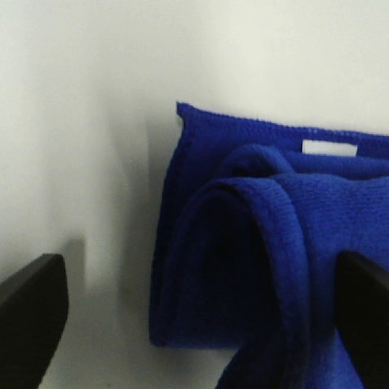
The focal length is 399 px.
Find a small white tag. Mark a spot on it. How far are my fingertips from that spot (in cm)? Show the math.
Where the fingertips would meet: at (199, 281), depth ≈ 12.1 cm
Small white tag: at (329, 146), depth ≈ 17.7 cm
Forward = object depth - fingertip depth = 17.7 - 12.1 = 5.6 cm
Right of the fingertips ≈ 5.7 cm
Down from the fingertips ≈ -4.5 cm
Straight-line distance = √(forward² + right² + down²) = √(5.6² + 5.7² + (-4.5)²) = 9.2 cm
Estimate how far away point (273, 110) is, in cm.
17.9
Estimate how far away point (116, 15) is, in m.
0.170
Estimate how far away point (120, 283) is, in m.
0.155
